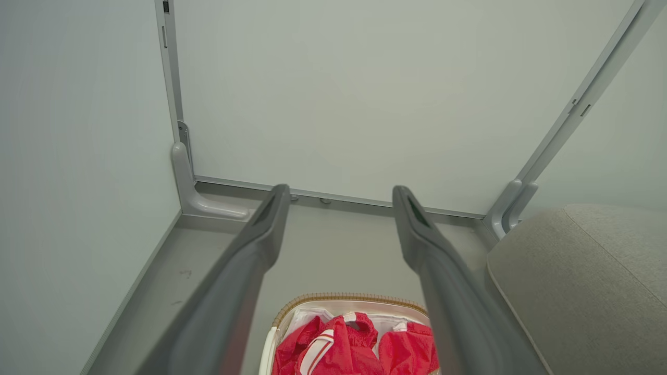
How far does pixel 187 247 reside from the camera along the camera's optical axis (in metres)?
0.61

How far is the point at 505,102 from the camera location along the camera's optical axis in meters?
0.63

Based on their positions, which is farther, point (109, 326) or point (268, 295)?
point (268, 295)

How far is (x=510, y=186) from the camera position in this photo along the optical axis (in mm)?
777

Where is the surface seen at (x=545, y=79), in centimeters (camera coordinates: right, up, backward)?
(51.6, 24.1, -59.9)

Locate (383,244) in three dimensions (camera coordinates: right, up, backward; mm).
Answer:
(147, -197, -752)

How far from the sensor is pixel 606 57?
578 millimetres

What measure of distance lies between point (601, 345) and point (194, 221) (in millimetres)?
860

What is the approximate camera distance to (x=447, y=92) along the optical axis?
603mm

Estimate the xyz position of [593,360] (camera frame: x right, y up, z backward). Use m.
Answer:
(0.409, -0.289, -0.366)

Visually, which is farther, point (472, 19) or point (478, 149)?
point (478, 149)

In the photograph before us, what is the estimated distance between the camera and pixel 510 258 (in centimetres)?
54.9

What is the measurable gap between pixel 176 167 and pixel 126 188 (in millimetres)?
143

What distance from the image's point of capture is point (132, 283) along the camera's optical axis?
0.43 m

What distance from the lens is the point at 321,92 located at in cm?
58.6

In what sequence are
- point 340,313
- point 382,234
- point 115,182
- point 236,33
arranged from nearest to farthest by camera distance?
point 115,182, point 340,313, point 236,33, point 382,234

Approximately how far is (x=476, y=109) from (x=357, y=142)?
30.7 centimetres

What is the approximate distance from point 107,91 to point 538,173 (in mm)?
1028

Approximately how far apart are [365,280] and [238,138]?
481 millimetres

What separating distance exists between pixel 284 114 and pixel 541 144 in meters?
0.72

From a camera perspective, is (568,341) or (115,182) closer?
(115,182)

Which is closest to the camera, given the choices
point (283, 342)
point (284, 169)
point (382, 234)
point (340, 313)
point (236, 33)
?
point (283, 342)

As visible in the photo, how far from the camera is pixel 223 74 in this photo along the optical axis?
0.55 meters
